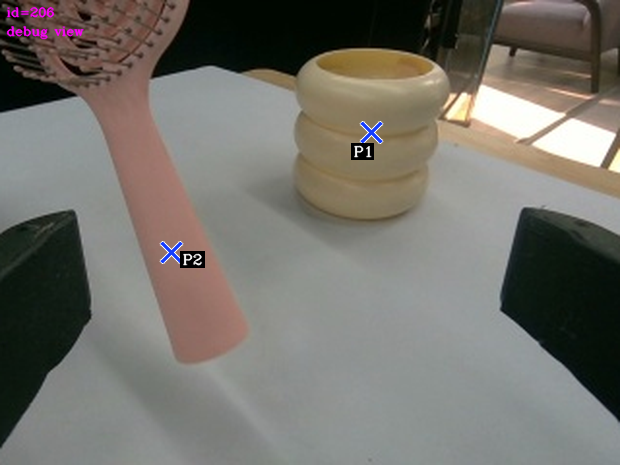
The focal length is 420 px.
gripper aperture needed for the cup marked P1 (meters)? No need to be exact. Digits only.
0.10
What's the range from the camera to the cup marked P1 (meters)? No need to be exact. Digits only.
0.26
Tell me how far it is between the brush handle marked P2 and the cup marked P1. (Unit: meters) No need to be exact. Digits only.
0.16
